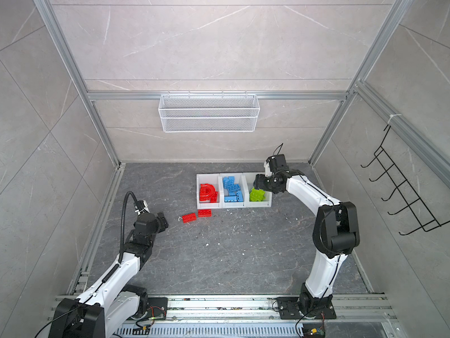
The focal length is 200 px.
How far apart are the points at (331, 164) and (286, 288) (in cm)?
70.8
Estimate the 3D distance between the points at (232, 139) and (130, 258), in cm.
82.2
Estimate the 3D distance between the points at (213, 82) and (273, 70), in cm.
25.6
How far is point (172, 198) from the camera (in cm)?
105.9
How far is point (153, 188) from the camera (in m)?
1.114
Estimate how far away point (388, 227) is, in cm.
77.4
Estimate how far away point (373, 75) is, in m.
0.841
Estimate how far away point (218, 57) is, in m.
0.824
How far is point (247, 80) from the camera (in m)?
0.895
